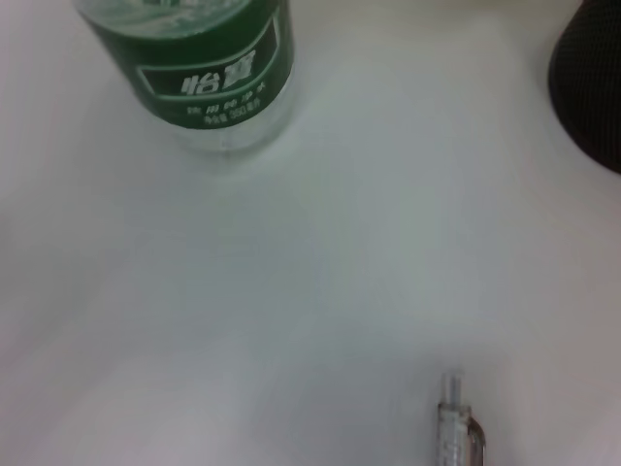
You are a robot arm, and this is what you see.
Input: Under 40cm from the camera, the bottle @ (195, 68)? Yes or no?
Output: Yes
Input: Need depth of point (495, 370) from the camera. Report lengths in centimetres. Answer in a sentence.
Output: The distance between the lens and point (495, 370) is 20.4cm.
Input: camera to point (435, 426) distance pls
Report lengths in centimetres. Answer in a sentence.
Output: The camera sees point (435, 426) at a depth of 19.7cm.
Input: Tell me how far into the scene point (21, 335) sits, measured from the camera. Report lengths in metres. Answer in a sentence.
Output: In this image, the depth of point (21, 335) is roughly 0.211m.
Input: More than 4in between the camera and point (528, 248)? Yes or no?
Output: Yes
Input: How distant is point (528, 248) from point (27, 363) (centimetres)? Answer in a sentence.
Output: Taking depth into account, point (27, 363) and point (528, 248) are 18.4cm apart.
